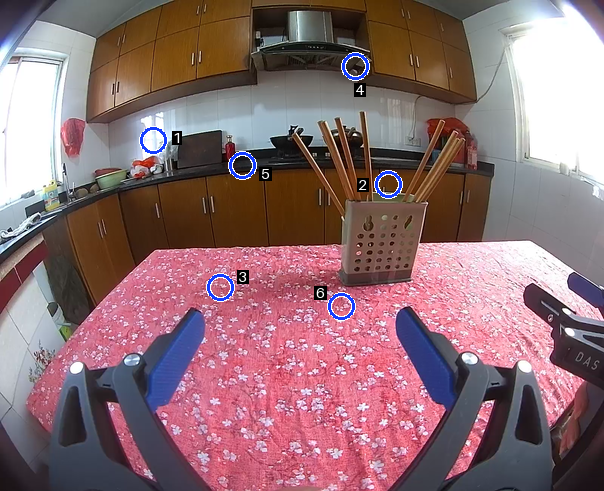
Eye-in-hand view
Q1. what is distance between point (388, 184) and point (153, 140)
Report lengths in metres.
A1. Roughly 2.05 m

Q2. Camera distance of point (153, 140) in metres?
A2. Roughly 1.67 m

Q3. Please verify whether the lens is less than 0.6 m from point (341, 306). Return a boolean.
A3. True

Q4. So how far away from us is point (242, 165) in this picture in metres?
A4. Roughly 1.40 m

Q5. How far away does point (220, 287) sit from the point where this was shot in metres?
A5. Roughly 0.37 m

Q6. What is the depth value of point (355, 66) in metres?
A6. Roughly 1.46 m

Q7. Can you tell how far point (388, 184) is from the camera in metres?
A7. Roughly 1.44 m

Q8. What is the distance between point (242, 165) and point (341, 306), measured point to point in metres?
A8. Roughly 1.31 m

